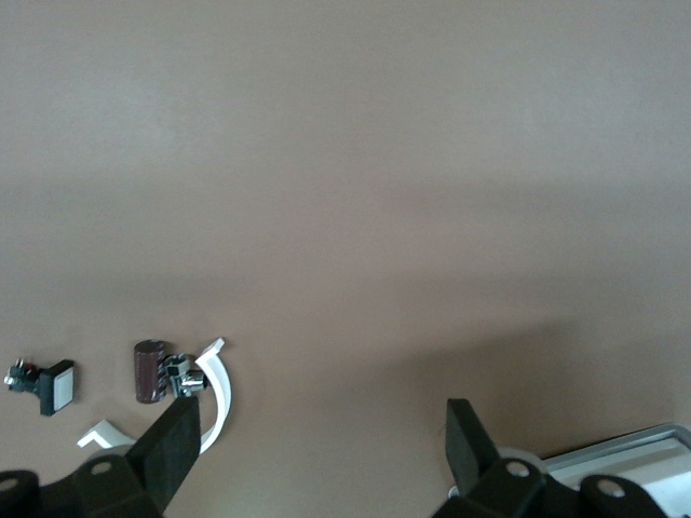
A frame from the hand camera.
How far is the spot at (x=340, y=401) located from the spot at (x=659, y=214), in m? approx. 0.386 metres
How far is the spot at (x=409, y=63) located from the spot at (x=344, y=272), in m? approx. 0.206 metres
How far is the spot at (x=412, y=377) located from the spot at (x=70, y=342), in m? approx. 0.370 metres
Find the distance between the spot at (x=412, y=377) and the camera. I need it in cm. approx. 46.2 centimetres
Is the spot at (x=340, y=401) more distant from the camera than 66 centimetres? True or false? false
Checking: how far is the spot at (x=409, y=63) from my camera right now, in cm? approx. 37.6 centimetres
